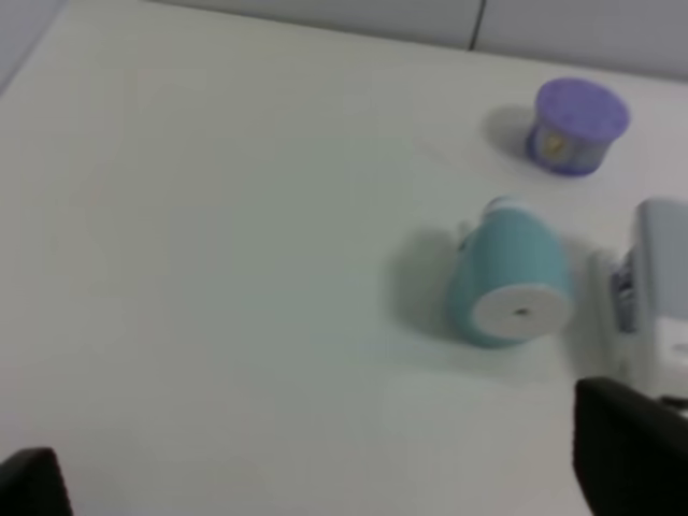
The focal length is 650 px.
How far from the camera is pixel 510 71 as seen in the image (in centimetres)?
66.3

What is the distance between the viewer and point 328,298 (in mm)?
437

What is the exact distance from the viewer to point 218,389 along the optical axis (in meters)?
0.383

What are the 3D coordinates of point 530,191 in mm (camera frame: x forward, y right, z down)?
(546, 156, -52)

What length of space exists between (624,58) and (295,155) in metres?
0.347

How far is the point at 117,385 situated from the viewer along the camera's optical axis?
37.8 centimetres

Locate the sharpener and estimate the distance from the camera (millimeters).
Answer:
[509, 277], 374 millimeters

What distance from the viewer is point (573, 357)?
1.404 feet

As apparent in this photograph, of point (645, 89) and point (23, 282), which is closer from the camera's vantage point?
point (23, 282)

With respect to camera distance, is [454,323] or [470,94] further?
[470,94]

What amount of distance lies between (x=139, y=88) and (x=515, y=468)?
42.3 centimetres

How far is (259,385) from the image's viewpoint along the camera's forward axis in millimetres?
388

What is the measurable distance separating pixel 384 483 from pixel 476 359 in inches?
4.11

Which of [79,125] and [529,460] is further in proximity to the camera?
[79,125]

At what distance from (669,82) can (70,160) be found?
0.567 metres

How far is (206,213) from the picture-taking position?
0.477 meters

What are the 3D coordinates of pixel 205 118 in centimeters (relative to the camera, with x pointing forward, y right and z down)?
(54.7, -11.4, -11.3)

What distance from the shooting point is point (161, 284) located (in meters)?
0.429
